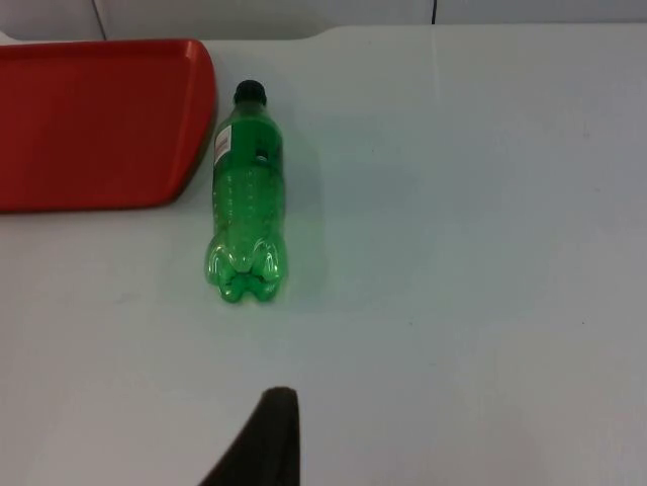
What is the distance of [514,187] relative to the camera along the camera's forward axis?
21.68 inches

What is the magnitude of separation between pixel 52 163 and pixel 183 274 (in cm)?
19.4

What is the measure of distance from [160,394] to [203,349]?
0.144 feet

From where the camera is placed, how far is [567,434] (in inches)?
15.93

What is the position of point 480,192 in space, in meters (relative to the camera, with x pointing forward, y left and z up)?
(0.548, -0.140, 0.060)

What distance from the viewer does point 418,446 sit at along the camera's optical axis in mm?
403

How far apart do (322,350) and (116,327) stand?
159 millimetres

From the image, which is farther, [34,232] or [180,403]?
[34,232]

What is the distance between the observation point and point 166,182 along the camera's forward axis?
1.848 ft

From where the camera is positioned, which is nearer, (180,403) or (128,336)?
(180,403)

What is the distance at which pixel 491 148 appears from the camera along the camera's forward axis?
1.919 feet

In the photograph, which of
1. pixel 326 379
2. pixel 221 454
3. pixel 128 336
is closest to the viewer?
pixel 221 454

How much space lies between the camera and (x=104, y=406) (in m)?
0.429

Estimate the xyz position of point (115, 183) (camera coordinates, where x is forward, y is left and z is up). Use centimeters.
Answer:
(56.5, 18.8, 7.0)

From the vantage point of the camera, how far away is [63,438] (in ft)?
1.363

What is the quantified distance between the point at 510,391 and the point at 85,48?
57.8cm

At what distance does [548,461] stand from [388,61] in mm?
457

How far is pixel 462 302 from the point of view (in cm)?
47.4

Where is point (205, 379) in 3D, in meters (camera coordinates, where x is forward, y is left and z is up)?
(0.440, 0.083, -0.084)

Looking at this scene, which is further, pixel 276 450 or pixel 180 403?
pixel 180 403

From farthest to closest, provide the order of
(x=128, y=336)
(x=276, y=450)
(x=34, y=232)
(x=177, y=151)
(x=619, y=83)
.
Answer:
(x=619, y=83) → (x=177, y=151) → (x=34, y=232) → (x=128, y=336) → (x=276, y=450)

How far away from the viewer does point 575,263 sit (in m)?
0.494

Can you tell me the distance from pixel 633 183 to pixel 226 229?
0.358m
